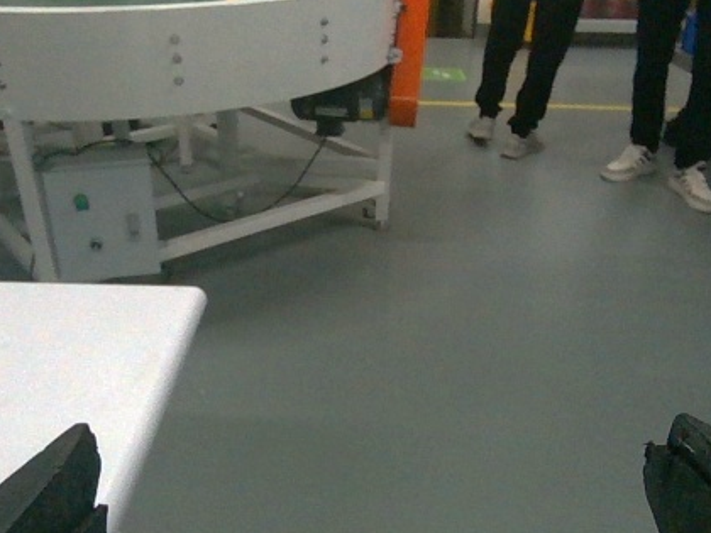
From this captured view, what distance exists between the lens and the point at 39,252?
5.494ft

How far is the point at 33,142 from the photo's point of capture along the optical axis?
172.7 centimetres

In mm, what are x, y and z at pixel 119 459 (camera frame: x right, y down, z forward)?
(-155, 128, 444)

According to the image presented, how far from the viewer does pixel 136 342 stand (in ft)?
1.826

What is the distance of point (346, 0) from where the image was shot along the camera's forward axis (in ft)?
5.709

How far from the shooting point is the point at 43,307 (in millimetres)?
601

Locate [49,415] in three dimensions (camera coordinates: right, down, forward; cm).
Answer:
(-21.8, 10.7, 48.1)

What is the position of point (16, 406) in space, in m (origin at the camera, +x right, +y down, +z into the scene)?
(-0.246, 0.103, 0.488)

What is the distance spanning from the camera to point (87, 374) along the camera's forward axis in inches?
20.48

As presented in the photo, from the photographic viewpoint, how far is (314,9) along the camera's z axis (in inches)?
65.78

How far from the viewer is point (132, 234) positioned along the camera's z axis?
5.687 feet

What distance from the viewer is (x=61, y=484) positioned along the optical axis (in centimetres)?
8.5
